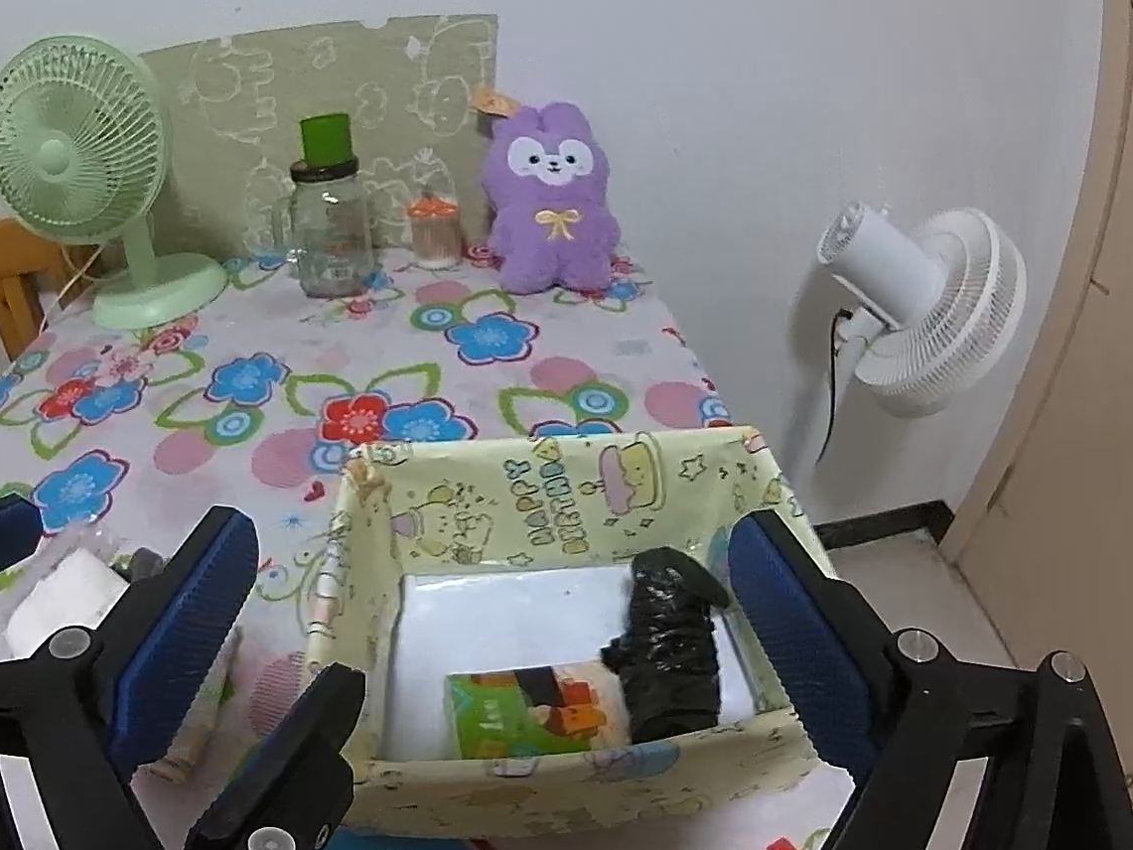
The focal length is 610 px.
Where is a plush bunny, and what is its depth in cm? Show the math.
Position in the image: (546, 200)
Edges: (493, 208), (607, 195)
Apparent span = sqrt((607 - 493)**2 + (208 - 195)**2) = 115 px
Actual span ~ 12.2 cm
Distance from the camera = focal length * actual span / apparent span = 610 * 12.2 / 115 = 64.7 cm
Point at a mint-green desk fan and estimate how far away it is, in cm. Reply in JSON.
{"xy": [74, 161], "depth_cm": 44.7}
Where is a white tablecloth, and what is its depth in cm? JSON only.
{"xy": [395, 362], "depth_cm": 51.8}
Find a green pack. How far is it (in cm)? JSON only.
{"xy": [496, 718], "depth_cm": 21.5}
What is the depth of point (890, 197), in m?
0.739
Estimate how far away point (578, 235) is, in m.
0.608
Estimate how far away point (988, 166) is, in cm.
70.8
